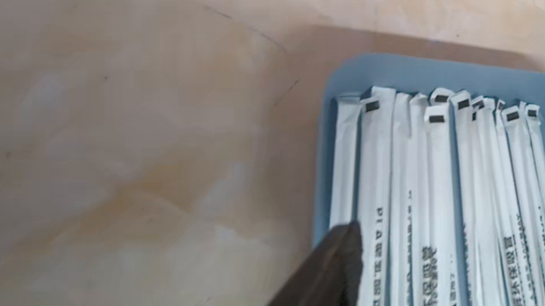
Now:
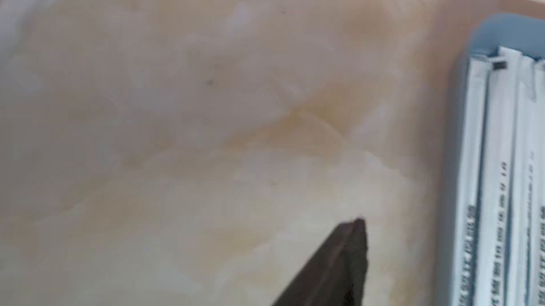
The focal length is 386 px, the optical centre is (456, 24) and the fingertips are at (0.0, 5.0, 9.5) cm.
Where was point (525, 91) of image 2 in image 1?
[401, 129]
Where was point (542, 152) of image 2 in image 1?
[421, 189]
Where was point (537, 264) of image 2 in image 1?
out of view
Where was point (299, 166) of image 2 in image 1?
[126, 256]
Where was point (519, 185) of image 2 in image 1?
[398, 229]
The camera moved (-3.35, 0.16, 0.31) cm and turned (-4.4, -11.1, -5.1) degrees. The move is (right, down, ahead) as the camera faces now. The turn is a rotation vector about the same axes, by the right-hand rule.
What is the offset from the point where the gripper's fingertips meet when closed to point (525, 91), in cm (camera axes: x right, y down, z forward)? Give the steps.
Match in image 1: (401, 129)
Lens distortion: small
With the camera's turn undone = (401, 129) rotated by (4.4, 11.1, 5.1) degrees = (469, 95)
Parallax in x = 469 - 525 = -56 px
Pixels from centre = 469 - 456 = 13 px
Depth = (focal length · move right - pixels from centre · move ahead) / parallax = (386 · (-3.35) - 13 · 0.31) / (-56) = (-1293.1 - 4.03) / (-56) = -1297.13 / (-56) = 23.2 cm
Right of the camera ≈ 4.1 cm
Down from the camera ≈ 3.7 cm
Offset = (right, down, depth) - fingertips = (4.1, 3.7, 23.2) - (0.0, 5.0, 9.5) = (4.1, -1.3, 13.7) cm
Is that point where the fingertips would close? no
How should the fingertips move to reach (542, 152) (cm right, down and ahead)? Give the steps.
Match in image 1: (421, 189)
Lens distortion: small
With the camera's turn undone = (421, 189) rotated by (4.4, 11.1, 5.1) degrees = (483, 154)
Parallax in x = 483 - 542 = -59 px
Pixels from centre = 483 - 456 = 27 px
Depth = (focal length · move right - pixels from centre · move ahead) / parallax = (386 · (-3.35) - 27 · 0.31) / (-59) = (-1293.1 - 8.37) / (-59) = -1301.47 / (-59) = 22.1 cm
Right of the camera ≈ 4.9 cm
Down from the camera ≈ 6.8 cm
Offset = (right, down, depth) - fingertips = (4.9, 6.8, 22.1) - (0.0, 5.0, 9.5) = (4.9, 1.8, 12.6) cm
Is that point where the fingertips would close? no
